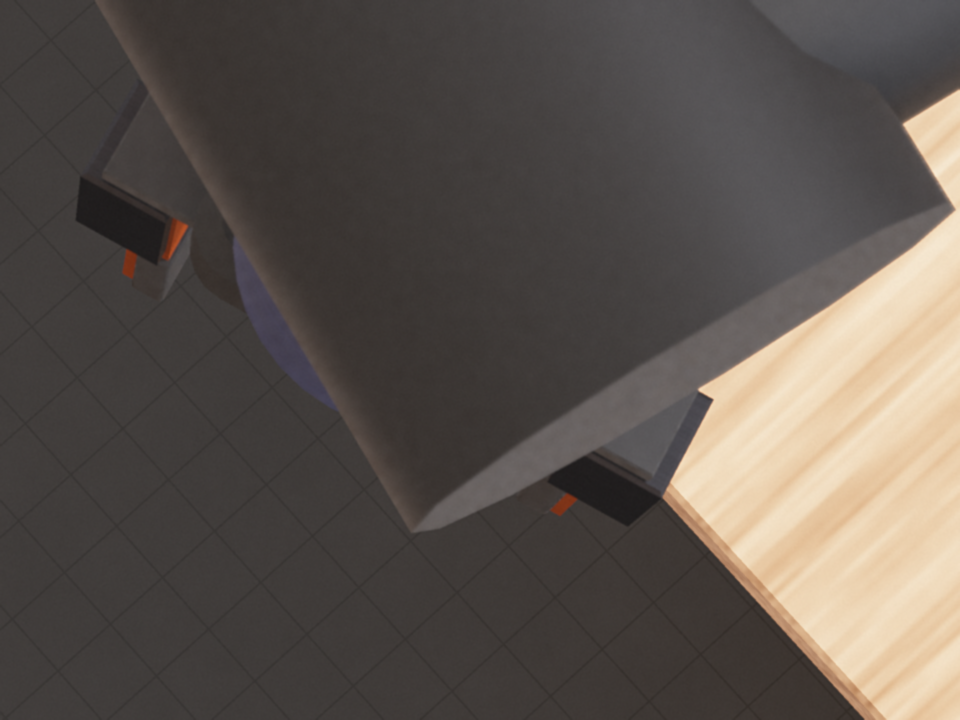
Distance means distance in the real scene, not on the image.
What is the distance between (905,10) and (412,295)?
87 millimetres

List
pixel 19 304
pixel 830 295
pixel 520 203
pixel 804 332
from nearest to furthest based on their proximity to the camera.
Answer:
pixel 520 203 < pixel 830 295 < pixel 804 332 < pixel 19 304

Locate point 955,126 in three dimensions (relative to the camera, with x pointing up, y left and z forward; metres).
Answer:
(0.068, -0.138, 1.082)

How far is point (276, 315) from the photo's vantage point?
2.244 feet

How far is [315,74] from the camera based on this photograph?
55.8cm

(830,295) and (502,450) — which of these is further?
(830,295)

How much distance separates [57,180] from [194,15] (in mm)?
1345

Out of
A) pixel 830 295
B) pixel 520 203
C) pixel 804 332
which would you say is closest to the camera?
pixel 520 203

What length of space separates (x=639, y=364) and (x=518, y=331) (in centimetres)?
1.9

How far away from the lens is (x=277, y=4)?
55.9cm

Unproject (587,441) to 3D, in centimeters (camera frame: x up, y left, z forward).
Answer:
(-1.3, -1.8, 61.5)

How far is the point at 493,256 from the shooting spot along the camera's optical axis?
21.66 inches

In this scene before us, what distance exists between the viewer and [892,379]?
107.3 cm

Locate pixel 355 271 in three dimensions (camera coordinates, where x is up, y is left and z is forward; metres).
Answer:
(0.013, 0.019, 0.564)

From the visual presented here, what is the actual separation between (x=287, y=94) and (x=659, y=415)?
20.9 cm

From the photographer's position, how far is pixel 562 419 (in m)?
0.553

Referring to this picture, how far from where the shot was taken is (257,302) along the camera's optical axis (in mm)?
696

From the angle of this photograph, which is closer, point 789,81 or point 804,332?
point 789,81

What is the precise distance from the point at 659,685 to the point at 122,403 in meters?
0.305

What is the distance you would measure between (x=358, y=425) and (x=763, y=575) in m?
0.493

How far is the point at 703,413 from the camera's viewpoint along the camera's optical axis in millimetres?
761

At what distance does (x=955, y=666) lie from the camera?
106.2cm

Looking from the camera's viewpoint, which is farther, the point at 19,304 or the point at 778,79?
the point at 19,304
